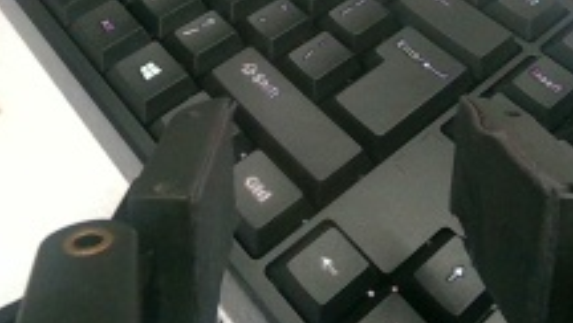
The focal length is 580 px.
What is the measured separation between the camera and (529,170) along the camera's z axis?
75mm

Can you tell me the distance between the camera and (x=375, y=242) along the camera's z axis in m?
0.130

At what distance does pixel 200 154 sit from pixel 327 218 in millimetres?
57

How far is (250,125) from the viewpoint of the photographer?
0.147 m

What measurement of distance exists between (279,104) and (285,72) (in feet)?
0.048

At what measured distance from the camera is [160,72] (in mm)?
156

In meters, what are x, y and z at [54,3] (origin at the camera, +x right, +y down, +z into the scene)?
(-0.071, -0.049, 0.174)

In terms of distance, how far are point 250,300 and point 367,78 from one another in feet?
0.208

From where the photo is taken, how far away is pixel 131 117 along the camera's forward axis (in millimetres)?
153

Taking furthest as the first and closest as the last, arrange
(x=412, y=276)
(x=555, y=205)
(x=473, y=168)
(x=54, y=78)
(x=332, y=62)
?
(x=54, y=78)
(x=332, y=62)
(x=412, y=276)
(x=473, y=168)
(x=555, y=205)

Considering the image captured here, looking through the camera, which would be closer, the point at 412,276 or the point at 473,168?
the point at 473,168

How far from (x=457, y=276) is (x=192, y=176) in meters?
0.069

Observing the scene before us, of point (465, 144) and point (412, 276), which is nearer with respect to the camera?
point (465, 144)

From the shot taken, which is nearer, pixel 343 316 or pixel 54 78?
pixel 343 316

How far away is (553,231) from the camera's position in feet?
0.231

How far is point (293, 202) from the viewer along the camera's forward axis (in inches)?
5.27

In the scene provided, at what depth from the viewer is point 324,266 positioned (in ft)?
0.410

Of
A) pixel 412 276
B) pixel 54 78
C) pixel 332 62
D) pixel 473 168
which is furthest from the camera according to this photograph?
pixel 54 78

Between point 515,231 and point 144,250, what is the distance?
4.9 cm

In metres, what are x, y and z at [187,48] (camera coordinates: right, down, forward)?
(-0.028, -0.032, 0.159)

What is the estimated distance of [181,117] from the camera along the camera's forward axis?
96 mm

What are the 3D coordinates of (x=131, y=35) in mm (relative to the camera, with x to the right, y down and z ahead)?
(-44, -36, 163)
